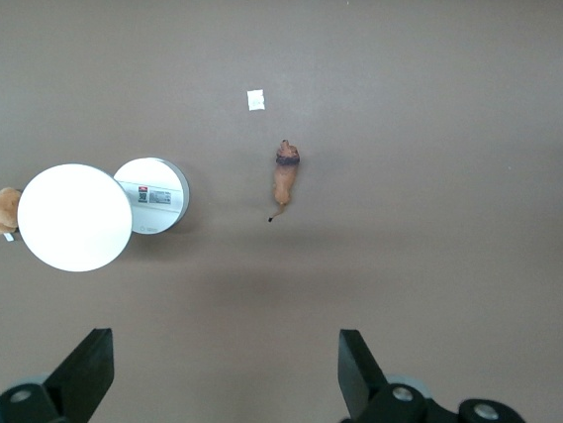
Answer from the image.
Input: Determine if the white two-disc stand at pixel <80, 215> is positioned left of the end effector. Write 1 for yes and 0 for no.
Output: 1
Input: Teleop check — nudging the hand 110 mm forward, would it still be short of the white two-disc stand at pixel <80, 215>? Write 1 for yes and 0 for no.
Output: 1
